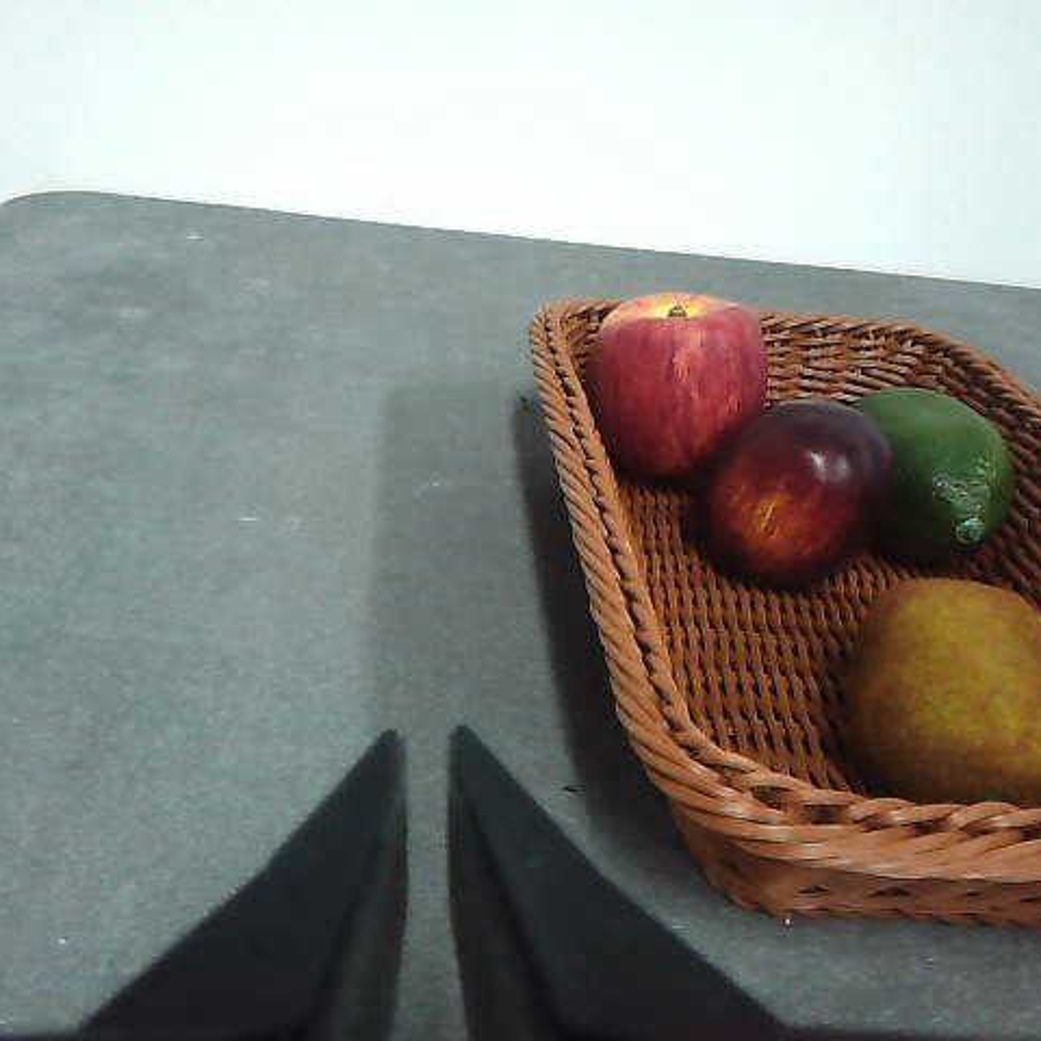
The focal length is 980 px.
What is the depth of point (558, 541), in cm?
37.8
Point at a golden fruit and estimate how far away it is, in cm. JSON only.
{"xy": [966, 690], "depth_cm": 24.6}
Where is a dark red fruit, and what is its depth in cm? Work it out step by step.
Position in the image: (797, 489)
Opposite edges: (710, 552), (878, 430)
Apparent size = sqrt((878 - 710)**2 + (552 - 430)**2) = 208 px
Real size ~ 6.8 cm
Depth = focal length * real size / apparent size = 980 * 6.8 / 208 = 32.0 cm
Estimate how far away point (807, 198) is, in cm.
69.8
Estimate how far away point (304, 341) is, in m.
0.516
